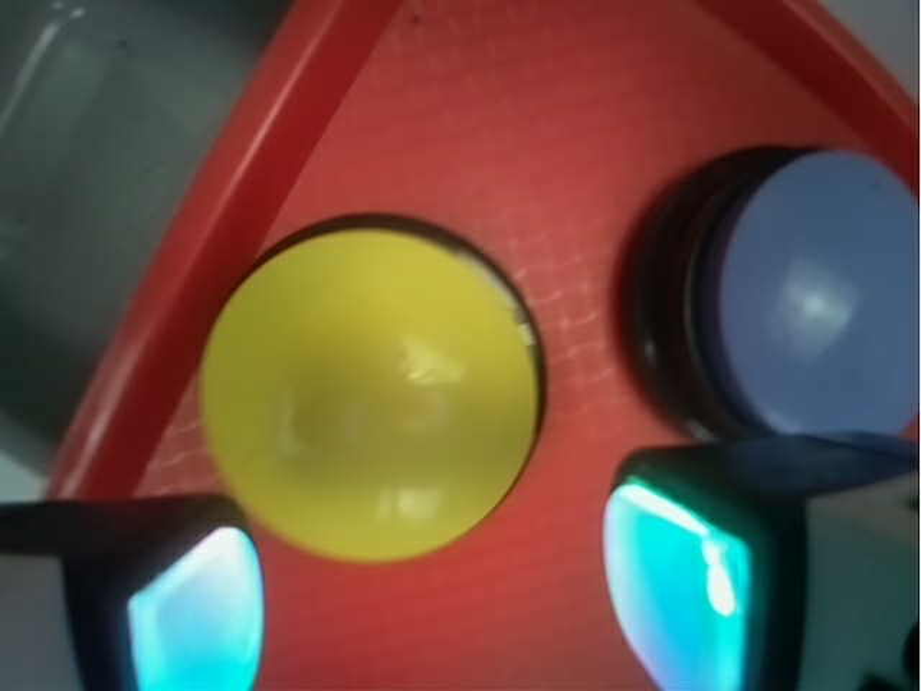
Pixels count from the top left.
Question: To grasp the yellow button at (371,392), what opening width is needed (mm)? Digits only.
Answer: 70

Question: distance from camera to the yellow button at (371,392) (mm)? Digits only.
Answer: 99

